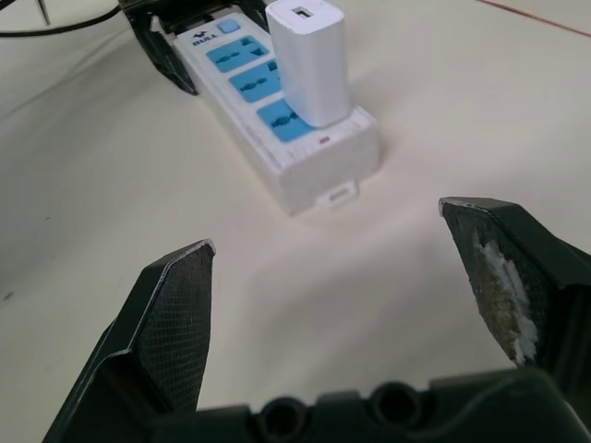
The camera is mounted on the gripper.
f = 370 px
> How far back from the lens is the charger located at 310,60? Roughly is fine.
I'd estimate 6 inches.
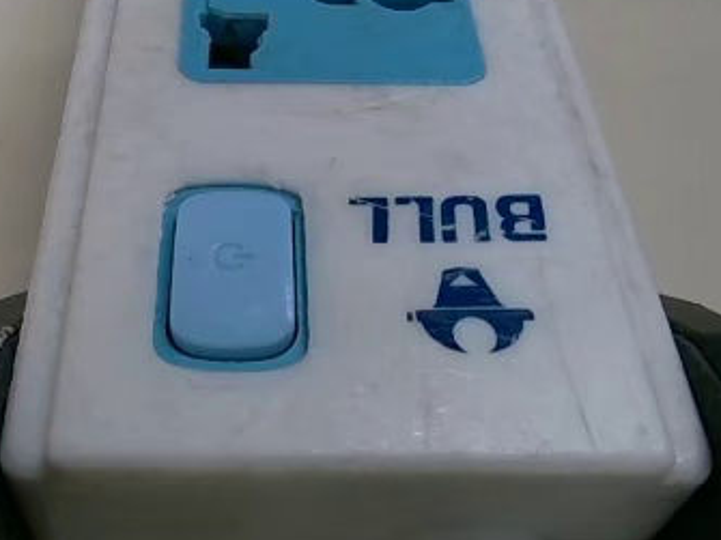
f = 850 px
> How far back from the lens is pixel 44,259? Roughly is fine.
I'd estimate 3 inches.
